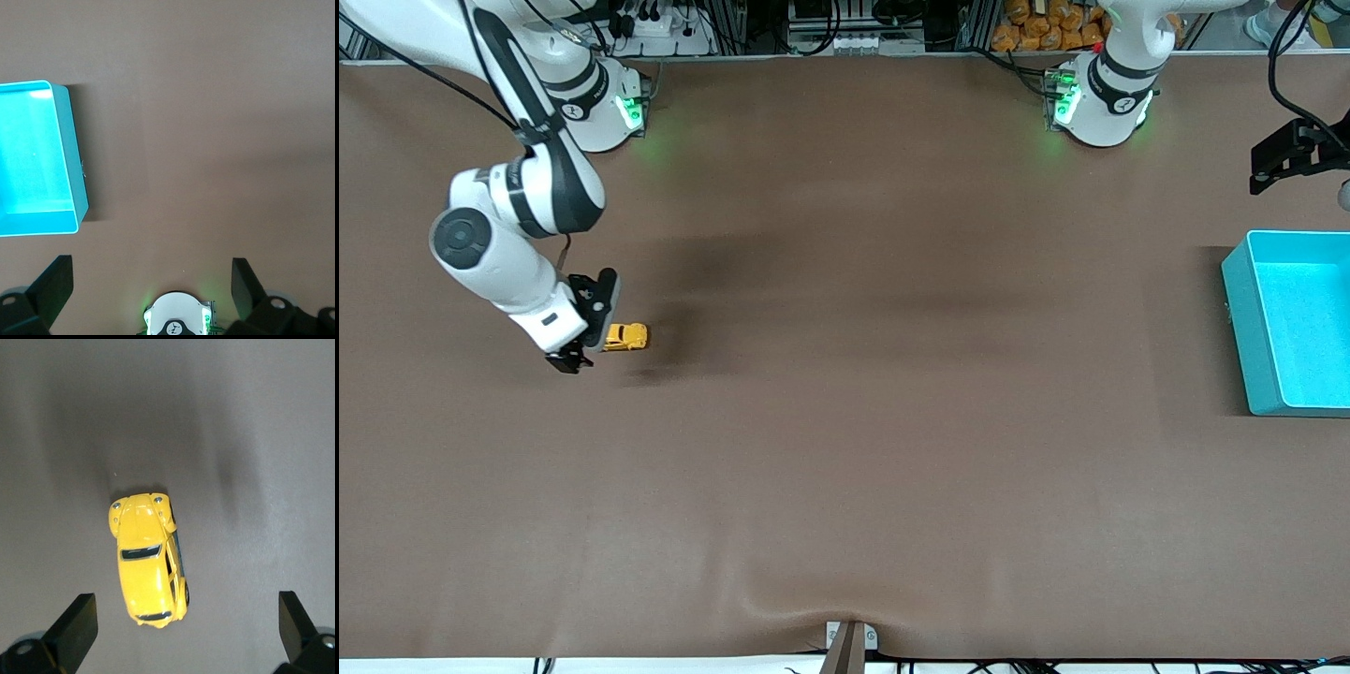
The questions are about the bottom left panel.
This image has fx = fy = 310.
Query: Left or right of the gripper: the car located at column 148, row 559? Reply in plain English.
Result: From the hand's current position, the car located at column 148, row 559 is to the left.
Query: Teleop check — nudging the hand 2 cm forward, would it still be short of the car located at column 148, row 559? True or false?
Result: true
